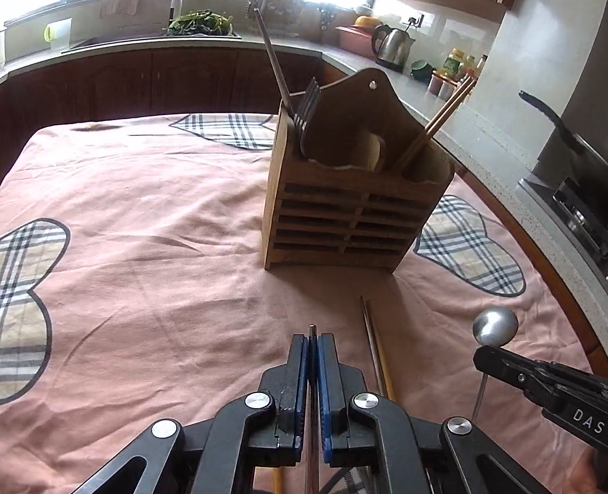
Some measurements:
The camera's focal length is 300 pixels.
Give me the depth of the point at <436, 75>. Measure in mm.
Approximately 985 millimetres.

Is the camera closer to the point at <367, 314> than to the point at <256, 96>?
Yes.

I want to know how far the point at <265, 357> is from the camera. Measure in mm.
Approximately 219 millimetres.

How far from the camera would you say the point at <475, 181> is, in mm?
Approximately 549 millimetres.

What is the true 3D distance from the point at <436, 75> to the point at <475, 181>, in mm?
Approximately 721 millimetres.

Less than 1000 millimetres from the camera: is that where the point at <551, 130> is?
Yes.

